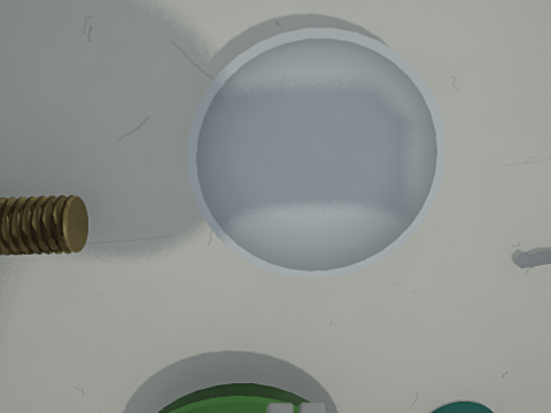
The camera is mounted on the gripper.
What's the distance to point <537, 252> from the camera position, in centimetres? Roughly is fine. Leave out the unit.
20
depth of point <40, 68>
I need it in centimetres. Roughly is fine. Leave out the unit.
17
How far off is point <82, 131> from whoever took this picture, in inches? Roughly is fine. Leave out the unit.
7
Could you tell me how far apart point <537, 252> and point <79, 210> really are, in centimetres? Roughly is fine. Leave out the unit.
18
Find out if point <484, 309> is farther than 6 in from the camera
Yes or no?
yes
